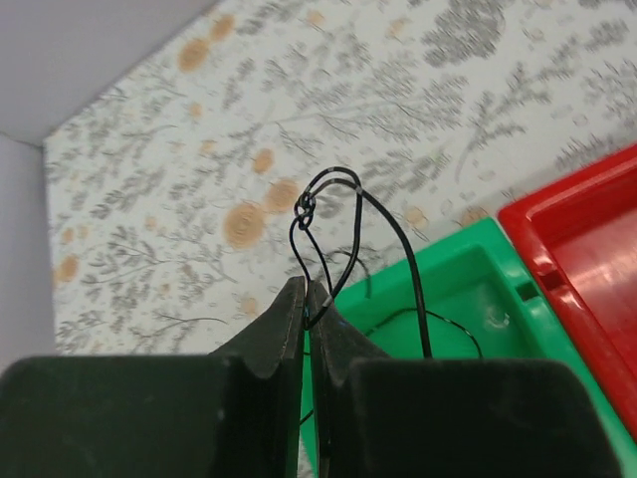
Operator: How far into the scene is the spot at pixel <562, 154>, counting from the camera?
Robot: Approximately 0.23 meters.
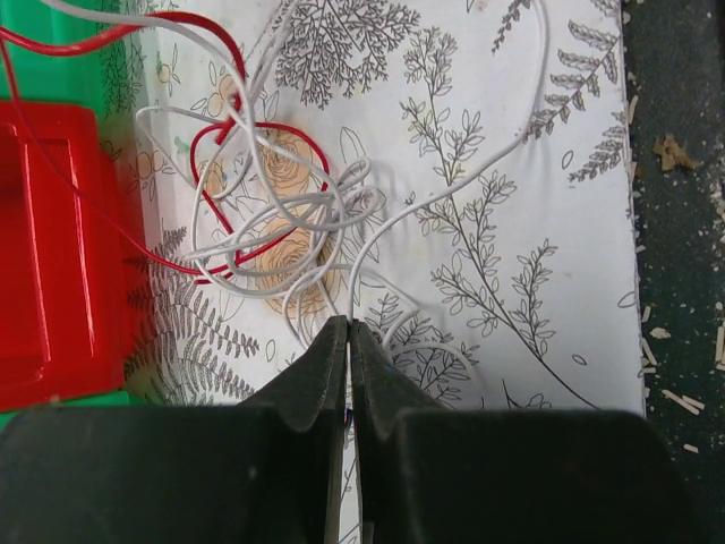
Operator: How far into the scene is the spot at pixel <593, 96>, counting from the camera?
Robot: Approximately 0.12 meters.
